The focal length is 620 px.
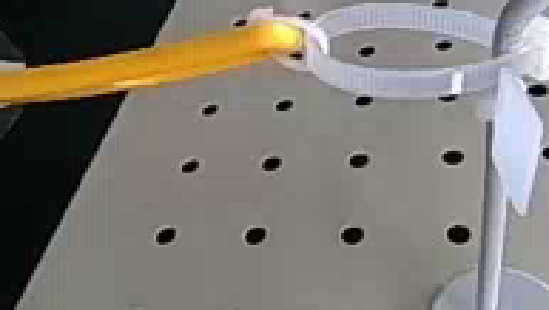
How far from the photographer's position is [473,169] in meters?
0.18

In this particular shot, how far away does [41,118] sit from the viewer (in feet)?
1.29

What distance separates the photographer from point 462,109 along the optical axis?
20.3cm

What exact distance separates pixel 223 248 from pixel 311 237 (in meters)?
0.03

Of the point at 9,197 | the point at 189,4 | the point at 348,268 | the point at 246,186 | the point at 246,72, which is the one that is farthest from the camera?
the point at 9,197

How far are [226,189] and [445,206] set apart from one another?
0.07m

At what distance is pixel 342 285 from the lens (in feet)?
0.55

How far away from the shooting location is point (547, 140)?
0.612 ft

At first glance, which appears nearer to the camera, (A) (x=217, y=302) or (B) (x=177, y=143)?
(A) (x=217, y=302)

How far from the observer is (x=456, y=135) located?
197 mm

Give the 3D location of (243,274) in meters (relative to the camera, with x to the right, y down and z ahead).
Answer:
(-0.009, 0.033, 0.177)

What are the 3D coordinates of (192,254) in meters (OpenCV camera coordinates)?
(-0.024, 0.029, 0.185)

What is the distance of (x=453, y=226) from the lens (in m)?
0.17

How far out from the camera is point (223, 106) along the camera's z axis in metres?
0.23

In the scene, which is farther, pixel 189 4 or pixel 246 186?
pixel 189 4

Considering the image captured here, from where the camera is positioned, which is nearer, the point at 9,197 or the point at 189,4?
the point at 189,4

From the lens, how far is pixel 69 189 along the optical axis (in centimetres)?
34.1

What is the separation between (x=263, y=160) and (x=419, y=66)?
69 millimetres

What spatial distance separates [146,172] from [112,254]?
0.03 meters

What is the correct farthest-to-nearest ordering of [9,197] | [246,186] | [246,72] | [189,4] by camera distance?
1. [9,197]
2. [189,4]
3. [246,72]
4. [246,186]

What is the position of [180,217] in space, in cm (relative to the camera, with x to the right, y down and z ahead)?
(-2.9, 1.9, 19.7)

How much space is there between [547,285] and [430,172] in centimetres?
4.9

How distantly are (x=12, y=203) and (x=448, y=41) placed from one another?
0.25 m
